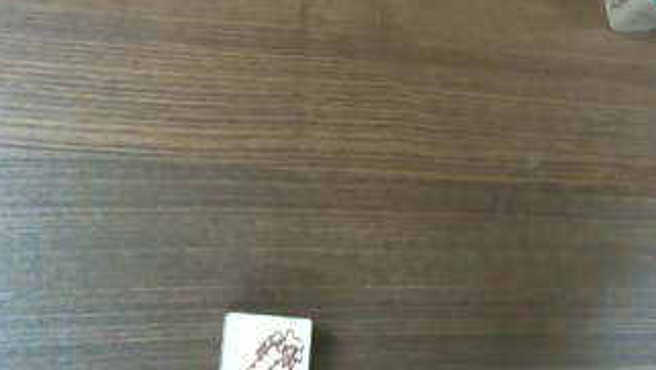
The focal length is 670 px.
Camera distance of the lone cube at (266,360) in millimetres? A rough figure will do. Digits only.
223
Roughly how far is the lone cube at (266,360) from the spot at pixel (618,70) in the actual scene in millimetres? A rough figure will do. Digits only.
211
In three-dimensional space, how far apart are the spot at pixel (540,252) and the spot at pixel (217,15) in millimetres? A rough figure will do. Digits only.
169
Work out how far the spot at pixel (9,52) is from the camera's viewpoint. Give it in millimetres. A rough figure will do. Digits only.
260
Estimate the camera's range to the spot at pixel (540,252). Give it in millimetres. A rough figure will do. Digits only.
281
